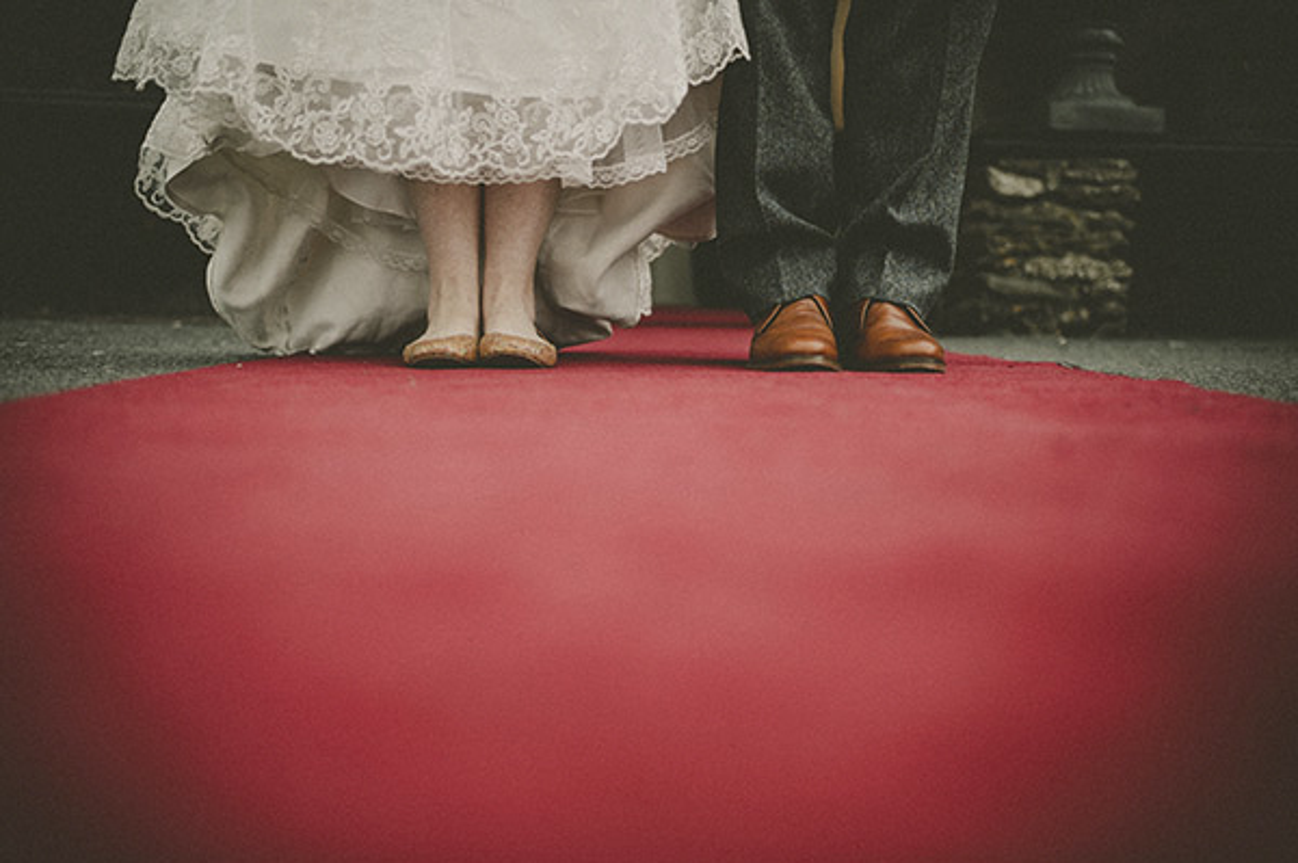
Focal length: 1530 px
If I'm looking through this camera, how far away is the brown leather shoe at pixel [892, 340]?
About 1.77 m.

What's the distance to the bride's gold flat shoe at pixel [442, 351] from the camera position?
About 1.73 m.

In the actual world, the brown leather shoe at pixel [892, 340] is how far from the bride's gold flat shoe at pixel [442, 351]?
About 0.52 m.

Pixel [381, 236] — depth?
About 2.01 m.

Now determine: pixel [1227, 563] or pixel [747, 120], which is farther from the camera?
Pixel [747, 120].

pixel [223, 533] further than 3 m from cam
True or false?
False.

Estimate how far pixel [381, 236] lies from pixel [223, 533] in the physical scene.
About 1.01 m.

